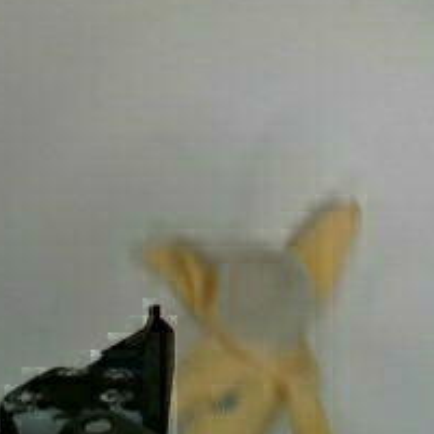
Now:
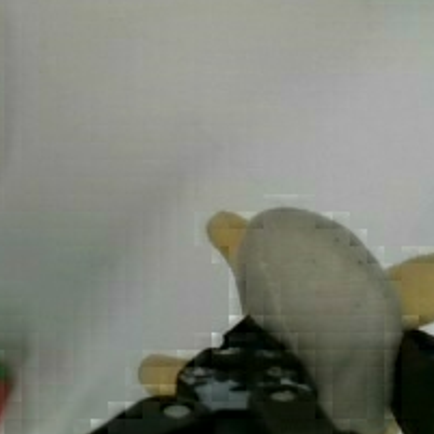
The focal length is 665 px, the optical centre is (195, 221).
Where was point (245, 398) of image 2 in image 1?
on the gripper
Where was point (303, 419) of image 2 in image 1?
on the gripper
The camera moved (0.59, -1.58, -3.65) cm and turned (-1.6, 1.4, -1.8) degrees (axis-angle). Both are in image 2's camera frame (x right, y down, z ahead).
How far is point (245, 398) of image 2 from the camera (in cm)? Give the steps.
In image 1: it moves with the camera, so can't triangulate
Depth by eye ~ 11.4 cm
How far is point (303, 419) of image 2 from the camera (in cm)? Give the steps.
In image 1: it moves with the camera, so can't triangulate
Depth by eye ~ 10.5 cm
